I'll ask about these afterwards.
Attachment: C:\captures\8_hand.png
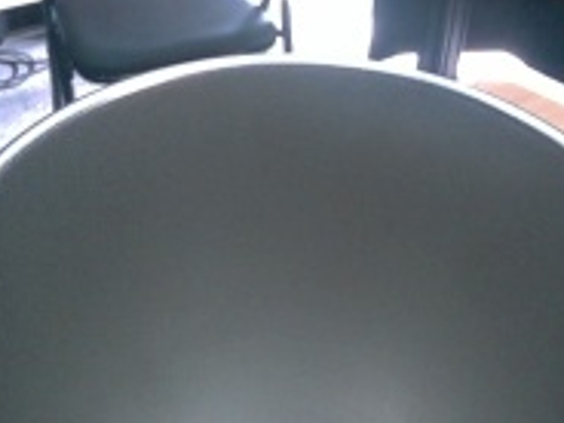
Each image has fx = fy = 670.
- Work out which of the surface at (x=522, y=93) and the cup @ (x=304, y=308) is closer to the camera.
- The cup @ (x=304, y=308)
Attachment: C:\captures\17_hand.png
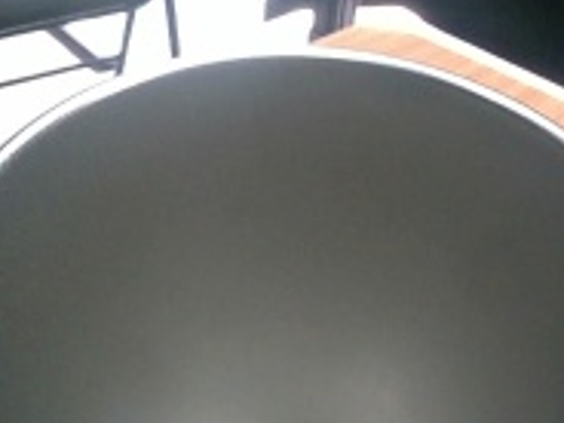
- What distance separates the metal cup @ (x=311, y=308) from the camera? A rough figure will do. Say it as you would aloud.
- Twelve centimetres
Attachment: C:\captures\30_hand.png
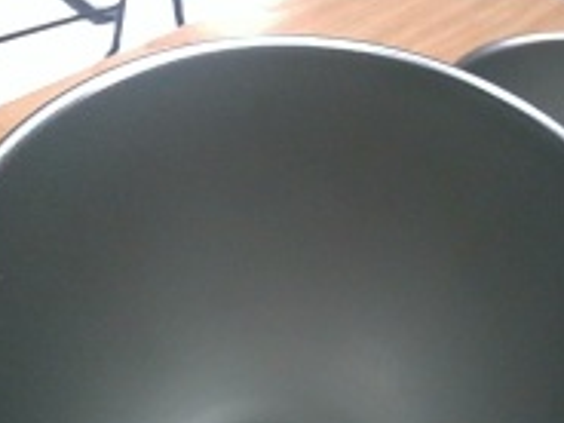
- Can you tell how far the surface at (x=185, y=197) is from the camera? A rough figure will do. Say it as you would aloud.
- Ten centimetres
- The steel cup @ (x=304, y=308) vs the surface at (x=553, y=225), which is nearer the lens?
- The surface at (x=553, y=225)
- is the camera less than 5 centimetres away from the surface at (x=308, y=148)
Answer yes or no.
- No
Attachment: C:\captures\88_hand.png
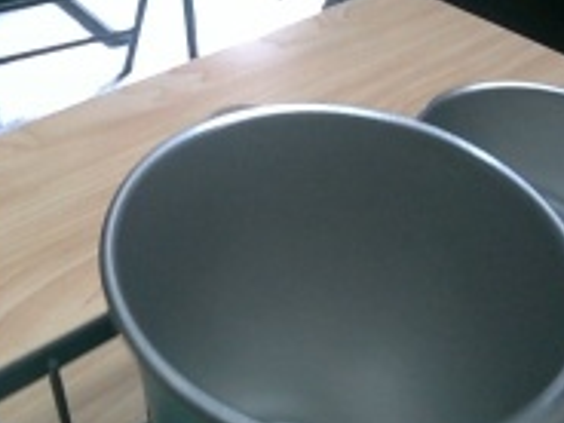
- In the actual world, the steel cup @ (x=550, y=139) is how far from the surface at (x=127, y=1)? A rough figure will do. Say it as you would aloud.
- One hundred seventy-three centimetres
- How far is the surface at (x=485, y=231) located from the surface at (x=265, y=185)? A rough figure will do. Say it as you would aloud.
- Five centimetres
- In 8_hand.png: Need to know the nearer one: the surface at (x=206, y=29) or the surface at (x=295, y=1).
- The surface at (x=206, y=29)
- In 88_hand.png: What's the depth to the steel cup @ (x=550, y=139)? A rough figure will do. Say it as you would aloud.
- Twenty-three centimetres
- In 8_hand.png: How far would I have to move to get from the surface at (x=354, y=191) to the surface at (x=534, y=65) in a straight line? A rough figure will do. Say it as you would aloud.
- One hundred seventy centimetres
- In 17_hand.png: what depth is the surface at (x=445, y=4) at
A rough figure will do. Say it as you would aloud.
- One hundred fifty-five centimetres
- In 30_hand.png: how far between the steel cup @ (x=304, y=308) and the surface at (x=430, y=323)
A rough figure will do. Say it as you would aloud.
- Two centimetres
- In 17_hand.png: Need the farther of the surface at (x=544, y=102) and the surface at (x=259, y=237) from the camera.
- The surface at (x=544, y=102)
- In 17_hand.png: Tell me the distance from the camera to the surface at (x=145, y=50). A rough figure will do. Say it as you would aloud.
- One hundred sixty-seven centimetres
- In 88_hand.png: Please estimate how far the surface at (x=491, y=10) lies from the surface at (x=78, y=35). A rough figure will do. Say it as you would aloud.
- One hundred centimetres
